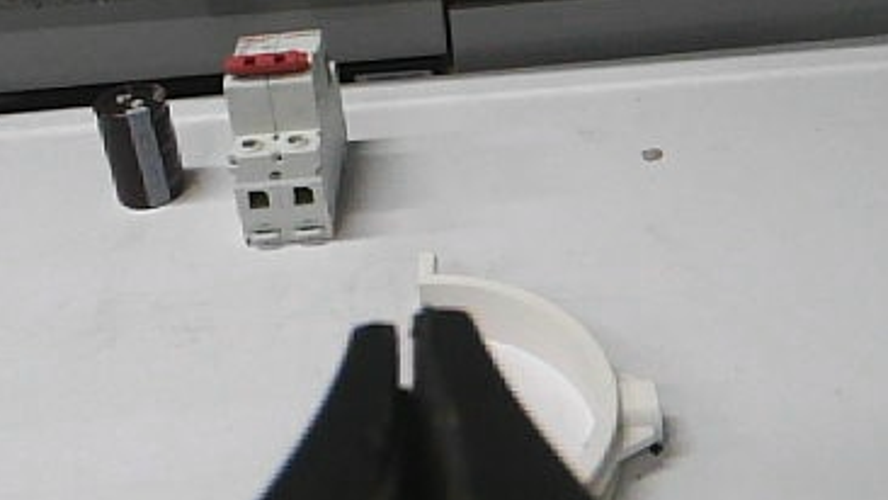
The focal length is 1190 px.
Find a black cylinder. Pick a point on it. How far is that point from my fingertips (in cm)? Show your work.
Where the fingertips would meet: at (430, 411), depth ≈ 11.7 cm
Black cylinder: at (129, 112), depth ≈ 49.4 cm
Forward = object depth − fingertip depth = 49.4 − 11.7 = 37.7 cm
Right of the fingertips ≈ -11.4 cm
Down from the fingertips ≈ -2.0 cm
Straight-line distance = √(forward² + right² + down²) = √(37.7² + (-11.4)² + (-2.0)²) = 39.4 cm
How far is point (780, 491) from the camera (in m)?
0.334
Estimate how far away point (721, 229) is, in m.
0.448
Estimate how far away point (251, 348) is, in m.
0.417
